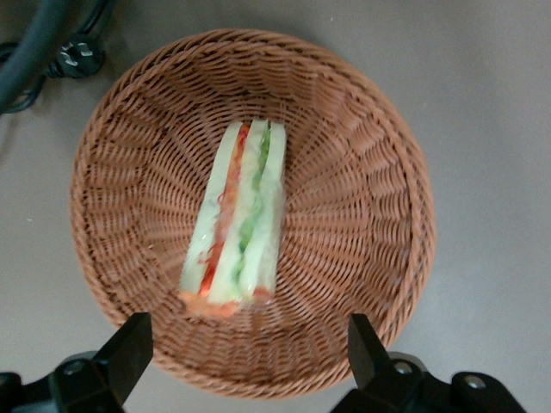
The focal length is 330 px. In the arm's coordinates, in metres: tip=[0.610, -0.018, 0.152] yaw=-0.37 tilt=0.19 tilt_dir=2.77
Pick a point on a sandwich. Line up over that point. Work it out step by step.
Sandwich: at (237, 222)
Going straight down, the gripper lands at: (270, 284)
Gap right in the picture ≈ -0.023 m
Gap up in the picture ≈ 0.037 m
Picture right, in the arm's axes = (cos(yaw), sin(yaw)) = (cos(-0.37), sin(-0.37)) = (0.932, -0.362)
Picture up, in the arm's axes = (-sin(yaw), cos(yaw)) = (0.362, 0.932)
Move = gap right * picture right + gap up * picture up = -0.023 * (0.932, -0.362) + 0.037 * (0.362, 0.932) = (-0.008, 0.043) m
Target = tip + move = (0.610, -0.018) + (-0.008, 0.043) = (0.602, 0.025) m
Distance to move = sqrt((-0.008)^2 + 0.043^2) = 0.044 m
Lined up to begin with (within 0.02 m)? 0.044 >= 0.02, so no
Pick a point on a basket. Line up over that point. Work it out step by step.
Basket: at (362, 215)
Going straight down, the gripper lands at: (270, 284)
Gap right in the picture ≈ 0.059 m
Gap up in the picture ≈ 0.028 m
Picture right, in the arm's axes = (cos(yaw), sin(yaw)) = (cos(-0.37), sin(-0.37)) = (0.932, -0.362)
Picture up, in the arm's axes = (-sin(yaw), cos(yaw)) = (0.362, 0.932)
Move = gap right * picture right + gap up * picture up = 0.059 * (0.932, -0.362) + 0.028 * (0.362, 0.932) = (0.065, 0.005) m
Target = tip + move = (0.610, -0.018) + (0.065, 0.005) = (0.675, -0.013) m
Distance to move = sqrt(0.065^2 + 0.005^2) = 0.065 m
Lined up to begin with (within 0.02 m)? 0.065 >= 0.02, so no
